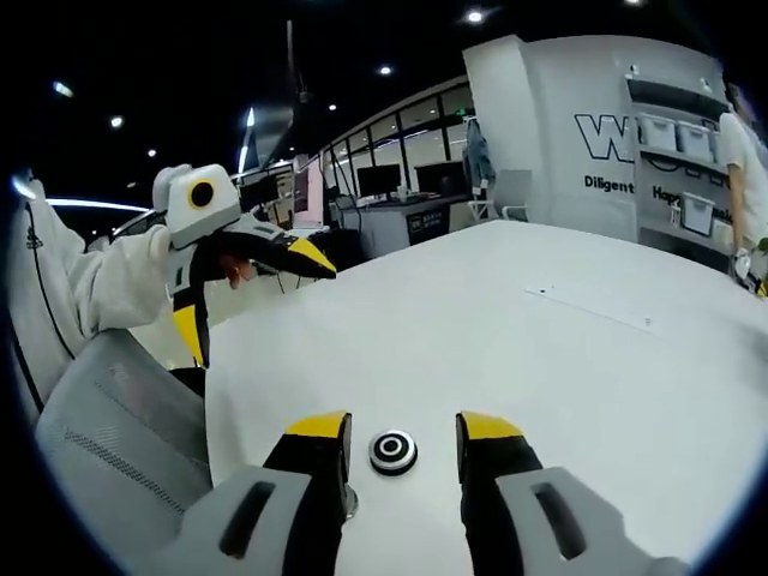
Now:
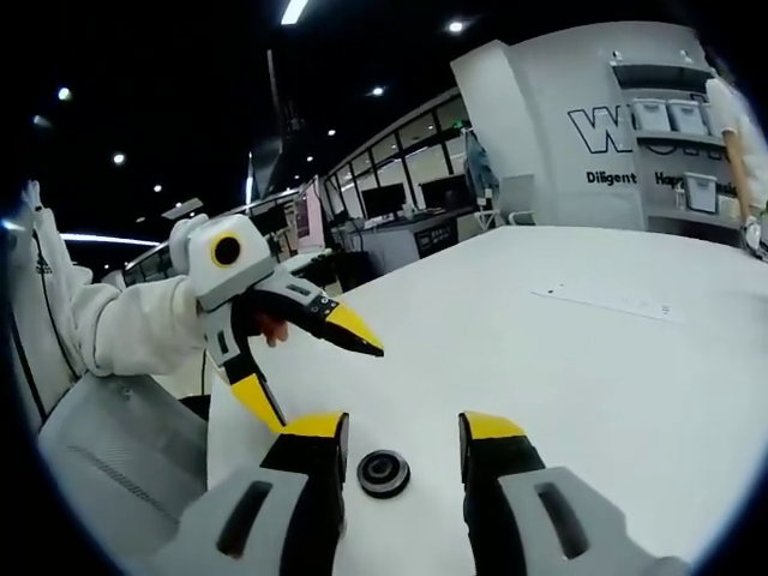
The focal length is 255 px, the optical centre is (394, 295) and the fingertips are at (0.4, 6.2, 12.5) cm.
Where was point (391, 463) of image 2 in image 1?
[401, 443]
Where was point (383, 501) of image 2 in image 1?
[392, 480]
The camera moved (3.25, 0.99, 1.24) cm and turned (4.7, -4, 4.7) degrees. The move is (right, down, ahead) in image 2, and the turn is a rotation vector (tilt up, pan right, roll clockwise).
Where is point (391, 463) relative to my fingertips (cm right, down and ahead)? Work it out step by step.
Same point in image 1: (401, 443)
Lens distortion: too large to triangulate
Depth ≈ 17.1 cm
Right of the camera ≈ -0.2 cm
Down from the camera ≈ 13.4 cm
Offset = (right, down, depth) - fingertips = (-0.2, 13.4, 17.1) - (0.4, 6.2, 12.5) = (-0.6, 7.2, 4.6) cm
Would closing now pinch that exact spot? no
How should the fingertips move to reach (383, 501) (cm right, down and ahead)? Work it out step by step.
Same point in image 1: (392, 480)
Lens distortion: too large to triangulate
Depth ≈ 15.3 cm
Right of the camera ≈ -0.9 cm
Down from the camera ≈ 16.4 cm
Offset = (right, down, depth) - fingertips = (-0.9, 16.4, 15.3) - (0.4, 6.2, 12.5) = (-1.3, 10.2, 2.8) cm
Would closing now pinch that exact spot? no
